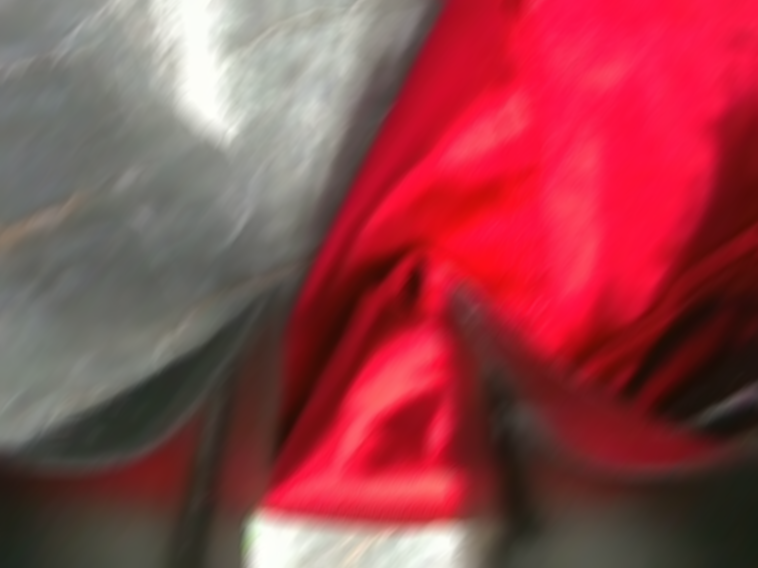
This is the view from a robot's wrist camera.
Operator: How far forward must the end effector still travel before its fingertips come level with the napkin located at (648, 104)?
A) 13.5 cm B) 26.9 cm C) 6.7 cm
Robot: C
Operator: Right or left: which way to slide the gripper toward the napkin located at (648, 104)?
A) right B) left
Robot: A
